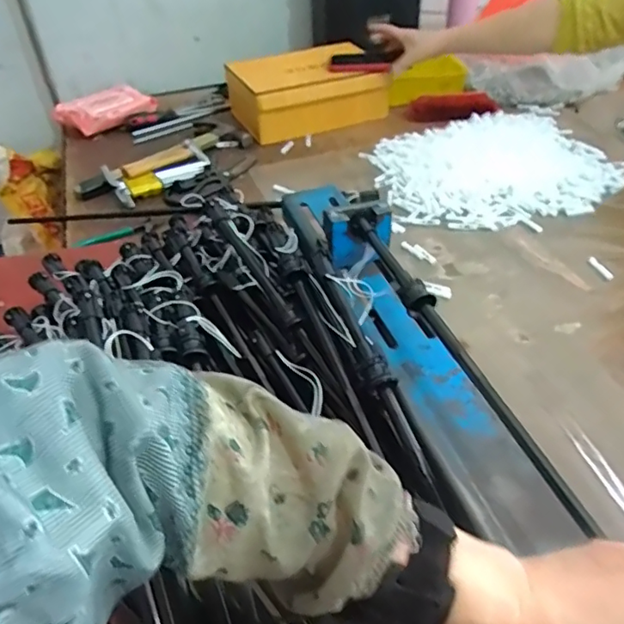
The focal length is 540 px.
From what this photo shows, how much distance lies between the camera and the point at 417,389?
1.556 ft

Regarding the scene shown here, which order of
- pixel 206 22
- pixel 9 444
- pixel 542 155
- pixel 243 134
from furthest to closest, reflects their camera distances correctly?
pixel 206 22, pixel 243 134, pixel 542 155, pixel 9 444

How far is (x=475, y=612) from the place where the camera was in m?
0.249

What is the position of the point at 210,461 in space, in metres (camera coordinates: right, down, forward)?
(-0.044, 0.065, 0.236)

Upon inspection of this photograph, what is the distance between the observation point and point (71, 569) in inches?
6.99

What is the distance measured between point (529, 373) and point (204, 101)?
0.954 metres

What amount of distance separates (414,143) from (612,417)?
634 millimetres

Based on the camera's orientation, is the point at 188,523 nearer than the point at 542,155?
Yes

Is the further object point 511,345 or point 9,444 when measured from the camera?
point 511,345

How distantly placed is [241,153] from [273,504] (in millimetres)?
873

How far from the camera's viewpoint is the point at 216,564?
244 millimetres

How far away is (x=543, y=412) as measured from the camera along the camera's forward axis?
1.813 ft

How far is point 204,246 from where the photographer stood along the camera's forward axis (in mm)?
677

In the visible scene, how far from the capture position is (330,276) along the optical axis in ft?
1.739

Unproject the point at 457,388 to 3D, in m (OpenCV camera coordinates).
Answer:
(0.129, 0.068, 0.477)

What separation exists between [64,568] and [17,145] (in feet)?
4.009

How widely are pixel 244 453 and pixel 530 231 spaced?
67.8cm

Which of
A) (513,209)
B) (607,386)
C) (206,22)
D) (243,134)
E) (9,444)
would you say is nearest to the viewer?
(9,444)

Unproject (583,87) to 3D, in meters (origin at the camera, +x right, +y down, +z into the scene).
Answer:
(0.552, -0.458, 1.102)

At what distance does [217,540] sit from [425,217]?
0.681 meters

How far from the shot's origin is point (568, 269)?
0.732 metres

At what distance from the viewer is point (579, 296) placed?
690mm

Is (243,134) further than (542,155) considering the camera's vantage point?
Yes
